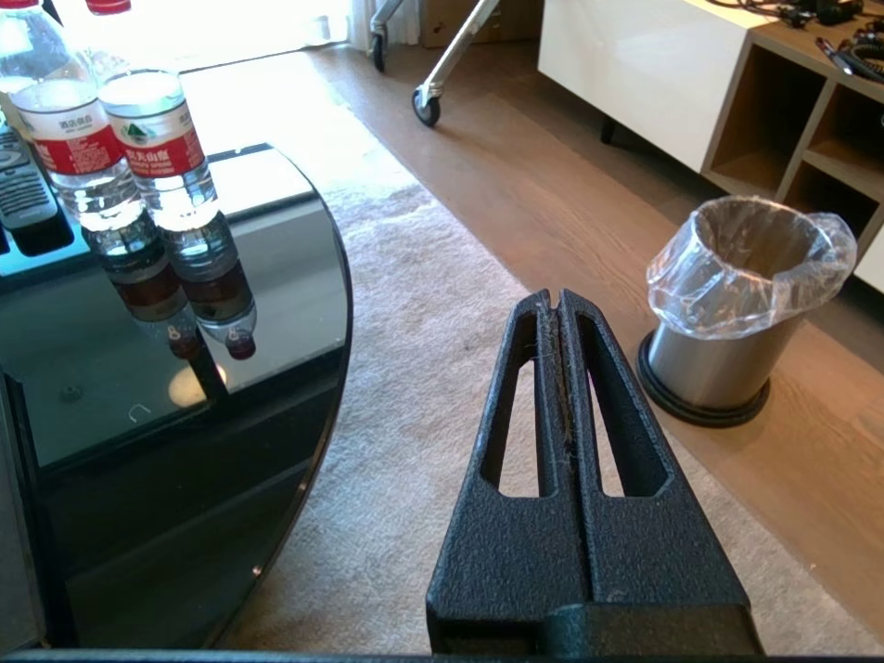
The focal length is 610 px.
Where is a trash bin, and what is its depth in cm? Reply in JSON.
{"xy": [722, 289], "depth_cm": 78.8}
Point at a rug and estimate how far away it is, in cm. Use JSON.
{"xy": [339, 600], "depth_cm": 78.5}
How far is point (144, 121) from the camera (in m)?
0.48
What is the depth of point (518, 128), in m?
1.65
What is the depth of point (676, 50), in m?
1.25
